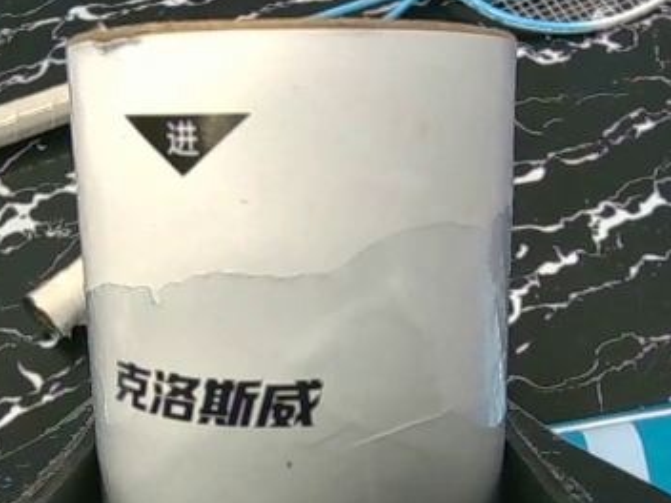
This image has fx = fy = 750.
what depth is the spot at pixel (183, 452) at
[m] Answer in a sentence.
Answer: The camera is separated from the spot at pixel (183, 452) by 0.082 metres.
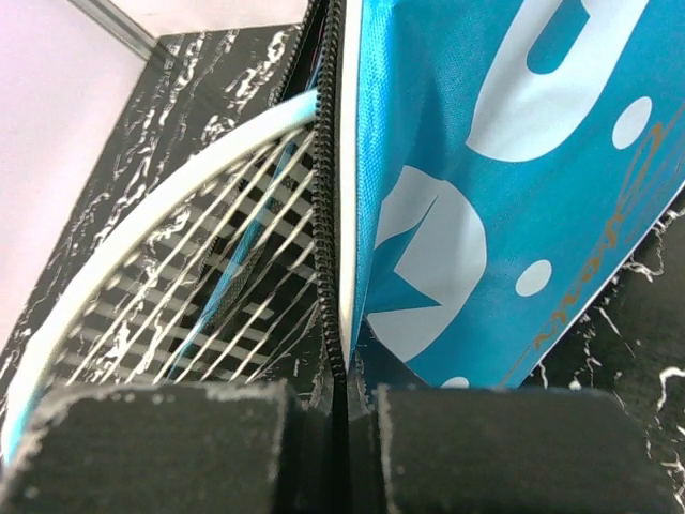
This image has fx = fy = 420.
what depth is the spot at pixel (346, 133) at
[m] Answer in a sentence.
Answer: The camera is separated from the spot at pixel (346, 133) by 0.086 metres.
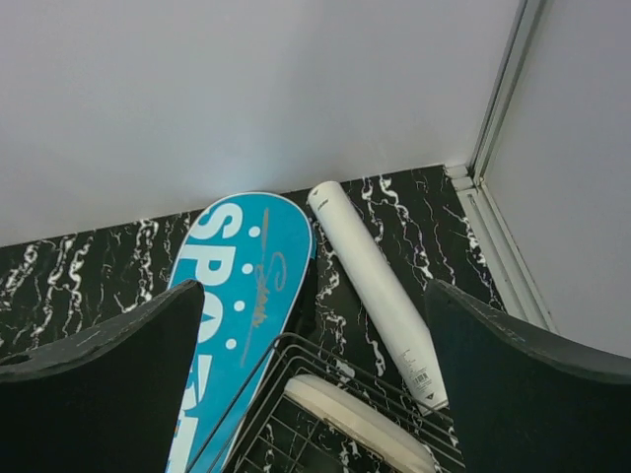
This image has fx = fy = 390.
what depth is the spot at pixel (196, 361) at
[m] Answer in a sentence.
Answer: The camera is separated from the spot at pixel (196, 361) by 0.587 metres.
